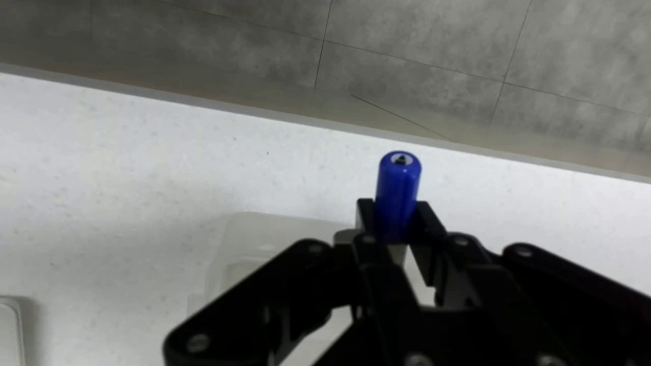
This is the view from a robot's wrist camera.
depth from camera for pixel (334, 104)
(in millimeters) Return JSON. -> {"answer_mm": 580}
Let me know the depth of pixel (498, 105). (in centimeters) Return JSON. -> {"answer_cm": 124.1}
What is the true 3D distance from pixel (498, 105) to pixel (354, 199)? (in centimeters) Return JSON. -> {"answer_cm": 113.8}
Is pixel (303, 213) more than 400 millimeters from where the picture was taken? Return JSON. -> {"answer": false}
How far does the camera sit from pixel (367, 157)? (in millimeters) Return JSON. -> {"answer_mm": 272}
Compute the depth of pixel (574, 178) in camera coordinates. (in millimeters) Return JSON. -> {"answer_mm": 309}
